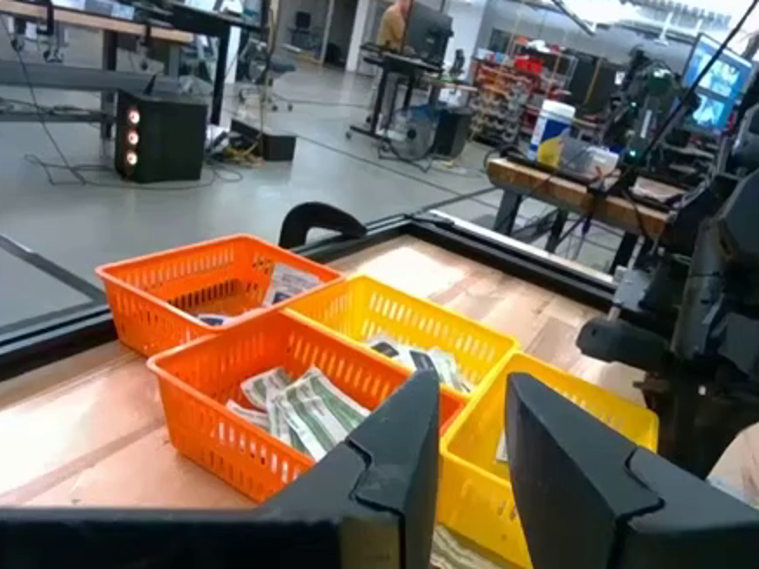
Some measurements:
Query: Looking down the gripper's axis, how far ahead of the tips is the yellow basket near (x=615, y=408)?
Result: 26.1 centimeters
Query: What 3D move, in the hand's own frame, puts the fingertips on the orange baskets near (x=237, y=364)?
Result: left: 13.4 centimeters, down: 10.6 centimeters, forward: 23.9 centimeters
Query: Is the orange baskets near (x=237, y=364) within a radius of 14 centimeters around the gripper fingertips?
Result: no
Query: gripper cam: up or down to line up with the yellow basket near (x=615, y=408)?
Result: down
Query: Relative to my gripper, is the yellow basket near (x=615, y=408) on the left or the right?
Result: right
